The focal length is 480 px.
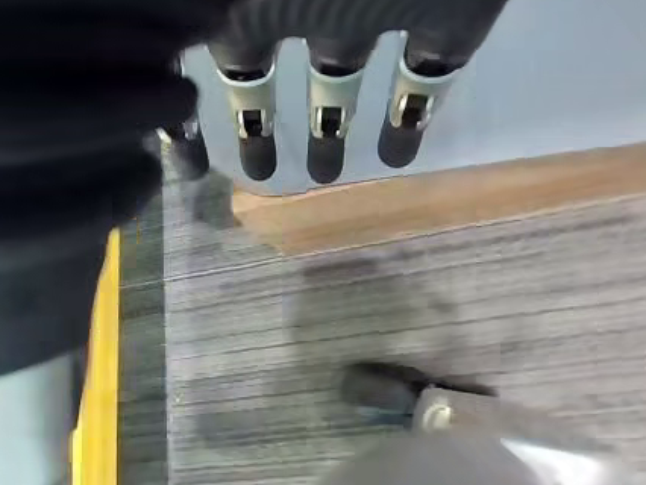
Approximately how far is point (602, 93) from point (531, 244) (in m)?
0.35

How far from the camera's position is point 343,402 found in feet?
1.96

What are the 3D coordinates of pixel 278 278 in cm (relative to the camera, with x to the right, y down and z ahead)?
(-6.1, 4.8, 64.9)

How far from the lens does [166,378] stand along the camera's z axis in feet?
2.11

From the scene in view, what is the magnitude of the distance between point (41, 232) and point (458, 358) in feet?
1.94

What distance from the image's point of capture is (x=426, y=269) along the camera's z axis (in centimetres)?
63.0

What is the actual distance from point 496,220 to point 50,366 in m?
0.62

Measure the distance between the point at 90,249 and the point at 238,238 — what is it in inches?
24.18

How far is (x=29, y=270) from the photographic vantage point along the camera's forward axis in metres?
0.06

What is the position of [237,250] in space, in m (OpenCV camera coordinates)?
(-0.122, 0.012, 0.671)

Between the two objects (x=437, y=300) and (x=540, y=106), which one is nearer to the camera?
(x=540, y=106)

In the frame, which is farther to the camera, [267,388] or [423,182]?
[267,388]

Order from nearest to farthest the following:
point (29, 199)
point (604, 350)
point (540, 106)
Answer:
point (29, 199) < point (540, 106) < point (604, 350)

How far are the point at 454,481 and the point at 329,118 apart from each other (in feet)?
0.53

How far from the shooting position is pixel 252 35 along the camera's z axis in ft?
0.31

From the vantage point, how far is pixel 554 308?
602 millimetres

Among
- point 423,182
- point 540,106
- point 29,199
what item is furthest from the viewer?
point 423,182

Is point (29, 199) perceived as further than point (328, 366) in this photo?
No

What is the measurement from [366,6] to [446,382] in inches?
22.34

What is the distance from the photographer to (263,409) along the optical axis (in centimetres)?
61.0

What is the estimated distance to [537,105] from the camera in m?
0.31

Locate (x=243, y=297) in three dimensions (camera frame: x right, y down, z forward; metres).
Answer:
(-0.110, 0.076, 0.649)

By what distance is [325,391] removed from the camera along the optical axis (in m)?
0.60
